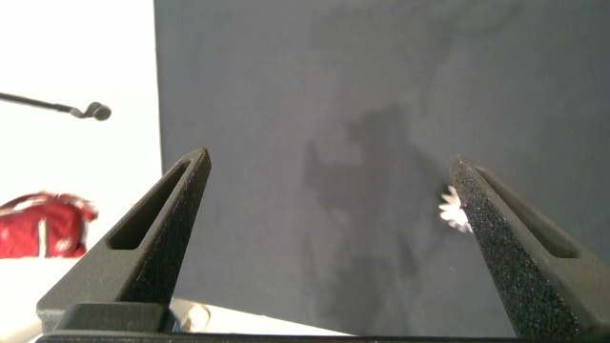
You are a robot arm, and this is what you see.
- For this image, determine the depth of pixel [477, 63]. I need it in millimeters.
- approximately 291 millimeters
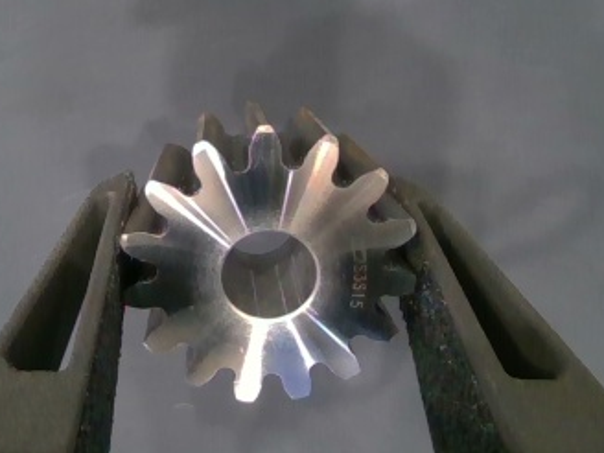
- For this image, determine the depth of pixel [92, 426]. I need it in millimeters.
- approximately 75 millimeters
